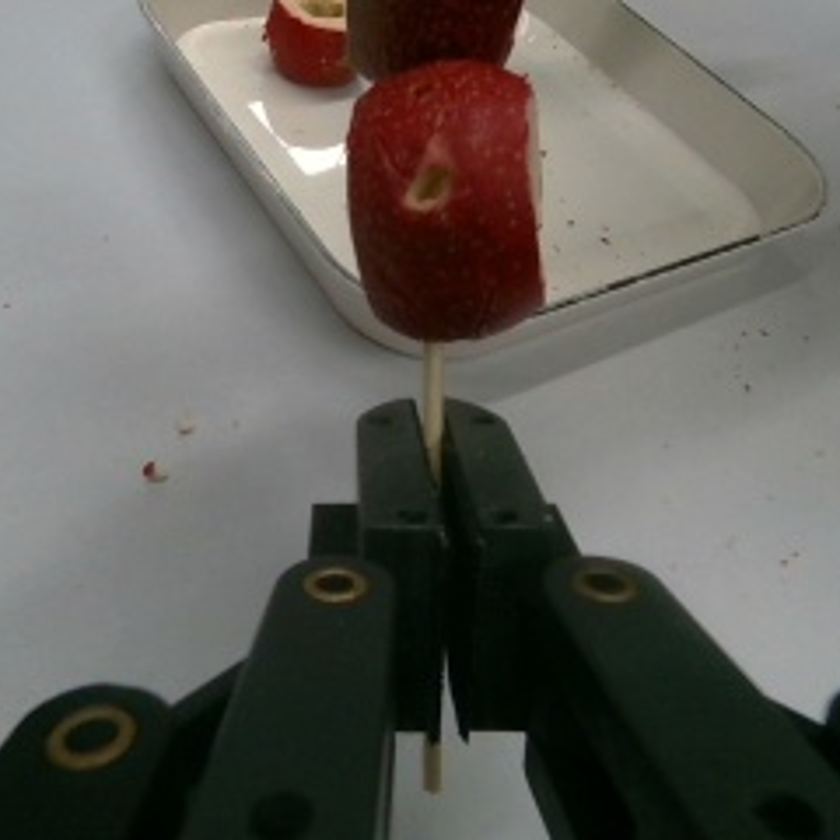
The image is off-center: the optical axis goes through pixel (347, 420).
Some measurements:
xyz of the red fruit slice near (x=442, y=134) relative to the camera, in centimeters, axes x right, y down, z forward.
(1.0, -2.9, 7.6)
